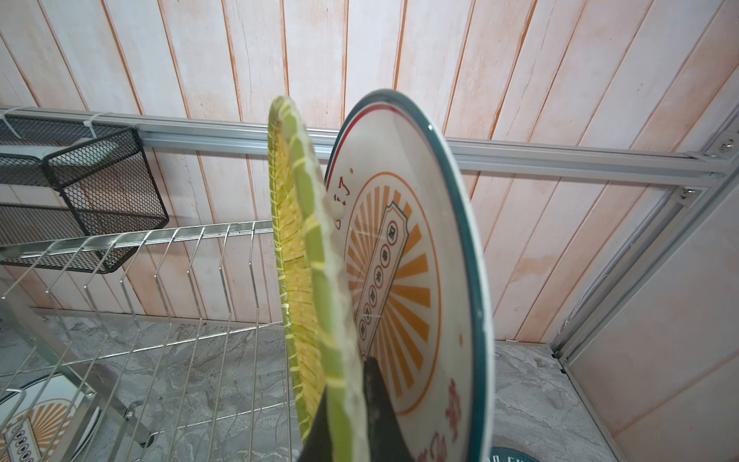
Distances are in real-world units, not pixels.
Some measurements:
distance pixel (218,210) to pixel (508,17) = 18.5 in
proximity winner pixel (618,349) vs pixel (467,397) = pixel (467,397)
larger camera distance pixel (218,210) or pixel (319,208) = pixel (218,210)
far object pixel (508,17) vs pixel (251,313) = pixel (251,313)
